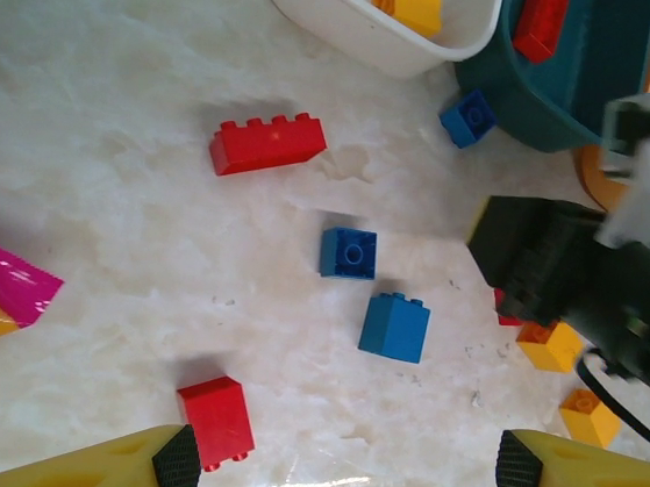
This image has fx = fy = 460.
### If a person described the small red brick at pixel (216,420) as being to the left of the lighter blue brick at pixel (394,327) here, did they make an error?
No.

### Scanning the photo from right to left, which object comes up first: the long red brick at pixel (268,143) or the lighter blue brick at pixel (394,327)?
The lighter blue brick.

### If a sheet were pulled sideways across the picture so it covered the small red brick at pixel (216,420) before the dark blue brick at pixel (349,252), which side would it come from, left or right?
Left.

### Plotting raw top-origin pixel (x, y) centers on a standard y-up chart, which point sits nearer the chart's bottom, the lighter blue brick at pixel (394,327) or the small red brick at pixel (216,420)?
The lighter blue brick.

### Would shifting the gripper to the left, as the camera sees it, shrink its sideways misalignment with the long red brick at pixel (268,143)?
Yes.

